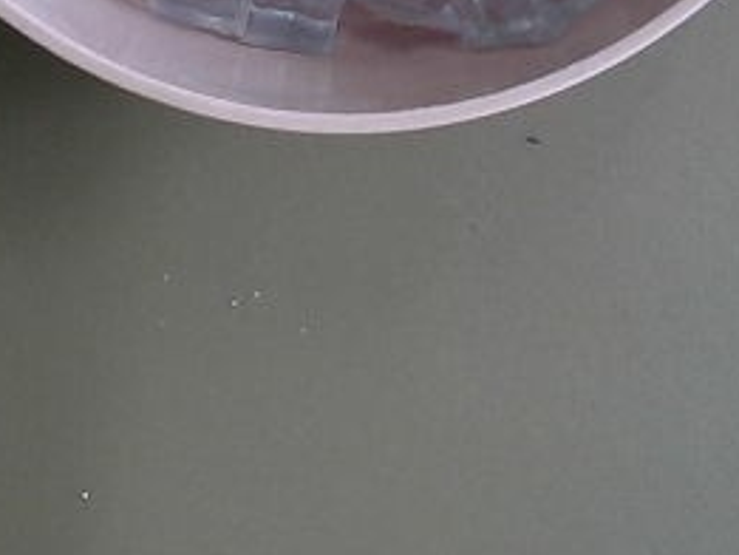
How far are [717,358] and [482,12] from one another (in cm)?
12.7

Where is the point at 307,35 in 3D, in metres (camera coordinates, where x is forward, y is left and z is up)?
(0.279, 0.013, 0.052)

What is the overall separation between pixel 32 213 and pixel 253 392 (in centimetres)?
7.2

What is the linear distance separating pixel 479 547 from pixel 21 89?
6.55 inches

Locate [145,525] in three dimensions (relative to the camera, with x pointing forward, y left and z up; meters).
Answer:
(0.339, 0.058, -0.064)

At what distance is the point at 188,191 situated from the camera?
32.7 cm

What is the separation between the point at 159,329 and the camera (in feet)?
1.088

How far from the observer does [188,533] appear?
0.340 meters

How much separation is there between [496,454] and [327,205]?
3.08 inches

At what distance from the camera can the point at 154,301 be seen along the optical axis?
330mm

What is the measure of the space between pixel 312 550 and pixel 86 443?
0.065 meters

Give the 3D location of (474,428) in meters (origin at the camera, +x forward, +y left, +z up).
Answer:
(0.342, -0.027, -0.039)

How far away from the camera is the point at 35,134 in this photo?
1.056ft

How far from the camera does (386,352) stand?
337mm

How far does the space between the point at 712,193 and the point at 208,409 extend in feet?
0.457

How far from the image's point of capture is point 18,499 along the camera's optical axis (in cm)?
33.5

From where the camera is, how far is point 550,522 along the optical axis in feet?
1.139

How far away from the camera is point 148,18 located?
0.896ft
